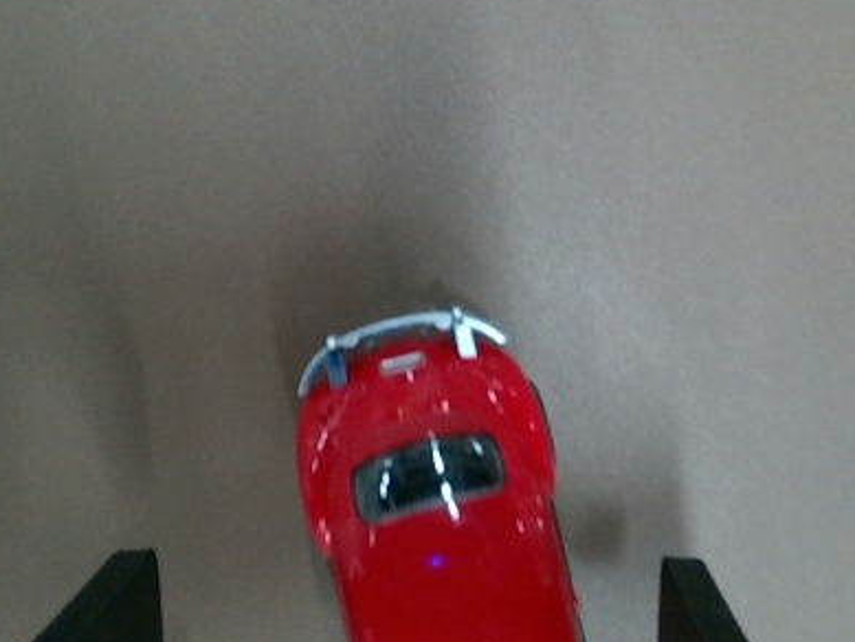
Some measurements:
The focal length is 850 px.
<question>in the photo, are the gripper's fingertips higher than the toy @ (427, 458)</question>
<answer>No.</answer>
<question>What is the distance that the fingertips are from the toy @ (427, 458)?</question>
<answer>About 38 mm.</answer>
